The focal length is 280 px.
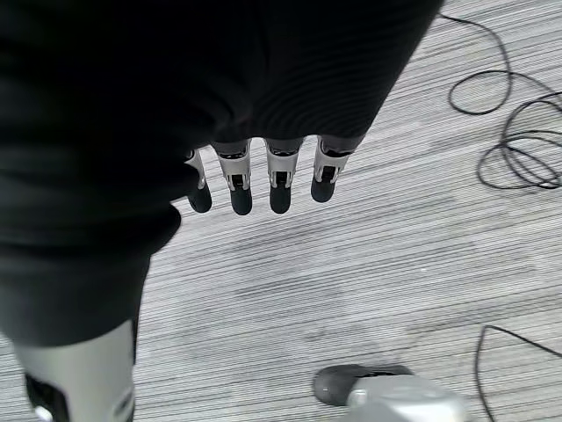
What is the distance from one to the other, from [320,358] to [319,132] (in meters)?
0.60

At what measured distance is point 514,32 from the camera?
0.63 m

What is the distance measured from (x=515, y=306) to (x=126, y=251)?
695mm

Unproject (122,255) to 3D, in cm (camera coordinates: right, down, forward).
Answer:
(-2.9, 0.6, 5.6)

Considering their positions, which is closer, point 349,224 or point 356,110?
point 356,110

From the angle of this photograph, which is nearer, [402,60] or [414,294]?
[402,60]

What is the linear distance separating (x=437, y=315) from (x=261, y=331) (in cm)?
36.9

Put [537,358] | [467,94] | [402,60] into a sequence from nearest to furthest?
1. [402,60]
2. [537,358]
3. [467,94]

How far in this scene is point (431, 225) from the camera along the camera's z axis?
23.25 inches

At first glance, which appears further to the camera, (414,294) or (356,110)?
(414,294)

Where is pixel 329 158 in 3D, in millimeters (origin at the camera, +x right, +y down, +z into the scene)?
(29, -31, 129)

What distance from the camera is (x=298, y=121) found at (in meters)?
0.08

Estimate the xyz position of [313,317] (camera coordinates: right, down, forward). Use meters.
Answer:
(0.099, 0.206, 0.613)

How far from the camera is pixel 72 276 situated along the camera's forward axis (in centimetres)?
5.1

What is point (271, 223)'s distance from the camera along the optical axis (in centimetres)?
68.7

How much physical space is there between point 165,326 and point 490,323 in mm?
719

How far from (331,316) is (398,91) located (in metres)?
0.56

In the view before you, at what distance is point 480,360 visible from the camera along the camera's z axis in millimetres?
519

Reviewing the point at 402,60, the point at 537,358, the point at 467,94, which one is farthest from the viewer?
the point at 467,94

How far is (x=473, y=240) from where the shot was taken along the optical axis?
0.56 meters

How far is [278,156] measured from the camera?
137mm

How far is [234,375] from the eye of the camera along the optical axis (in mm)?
636

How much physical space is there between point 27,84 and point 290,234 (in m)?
0.64
